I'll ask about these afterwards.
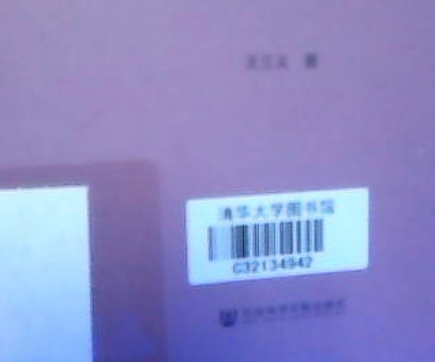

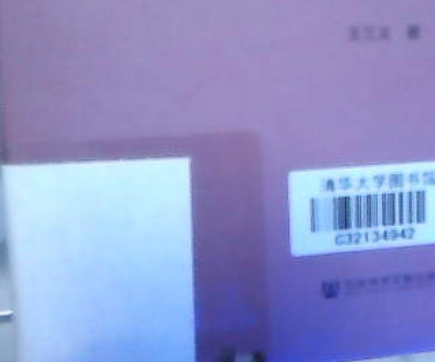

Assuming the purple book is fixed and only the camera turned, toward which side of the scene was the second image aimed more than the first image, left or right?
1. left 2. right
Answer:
1
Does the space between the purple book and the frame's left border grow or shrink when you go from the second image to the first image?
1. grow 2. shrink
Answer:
2
